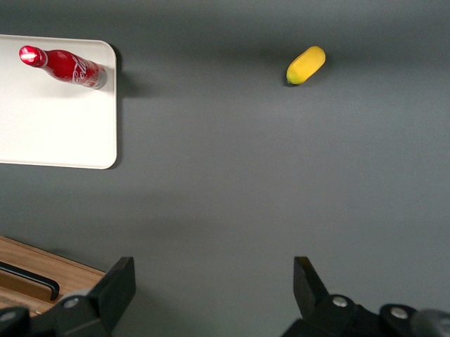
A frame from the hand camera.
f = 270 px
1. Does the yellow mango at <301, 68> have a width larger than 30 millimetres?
Yes
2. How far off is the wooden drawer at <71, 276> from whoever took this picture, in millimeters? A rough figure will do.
It's 589 millimetres away.
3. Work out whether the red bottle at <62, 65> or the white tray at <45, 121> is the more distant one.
That would be the white tray.
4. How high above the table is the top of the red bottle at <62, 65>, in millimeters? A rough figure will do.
It reaches 179 millimetres.
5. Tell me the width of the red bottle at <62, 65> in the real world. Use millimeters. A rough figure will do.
That'd be about 48 millimetres.
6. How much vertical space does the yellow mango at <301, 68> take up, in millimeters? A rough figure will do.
I'd say 48 millimetres.
